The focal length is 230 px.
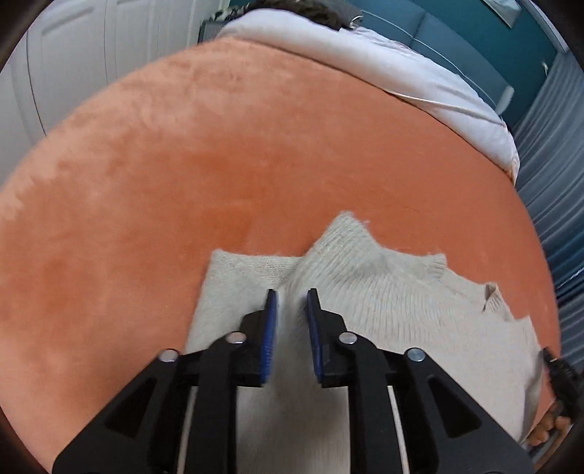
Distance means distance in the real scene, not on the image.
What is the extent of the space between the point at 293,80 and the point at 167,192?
1.269 feet

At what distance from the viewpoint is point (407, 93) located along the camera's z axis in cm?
61.6

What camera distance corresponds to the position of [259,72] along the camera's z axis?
0.383m

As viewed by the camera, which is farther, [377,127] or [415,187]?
[377,127]

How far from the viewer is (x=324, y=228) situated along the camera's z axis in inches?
8.21

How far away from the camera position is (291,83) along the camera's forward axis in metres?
0.387

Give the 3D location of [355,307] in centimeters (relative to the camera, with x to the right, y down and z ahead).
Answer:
(4.5, 4.9, 14.9)

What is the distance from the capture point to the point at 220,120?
0.250m

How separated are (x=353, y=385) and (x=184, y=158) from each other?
9.07 inches

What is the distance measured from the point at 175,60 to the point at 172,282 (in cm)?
50.9

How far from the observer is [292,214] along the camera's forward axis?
205 millimetres

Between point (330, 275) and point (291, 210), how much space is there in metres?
0.080

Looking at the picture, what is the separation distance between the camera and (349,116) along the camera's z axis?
36.7 centimetres

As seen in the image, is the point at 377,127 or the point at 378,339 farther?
the point at 377,127

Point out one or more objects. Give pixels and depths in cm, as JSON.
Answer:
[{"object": "sweater", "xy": [401, 302], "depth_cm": 16.4}, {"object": "white duvet", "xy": [419, 76], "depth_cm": 57.6}, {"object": "bed", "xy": [255, 153], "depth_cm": 23.4}]

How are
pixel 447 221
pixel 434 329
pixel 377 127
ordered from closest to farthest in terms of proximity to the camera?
pixel 434 329
pixel 447 221
pixel 377 127

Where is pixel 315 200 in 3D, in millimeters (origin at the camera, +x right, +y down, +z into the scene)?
(25, -37, 224)

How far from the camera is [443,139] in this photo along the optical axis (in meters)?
0.543
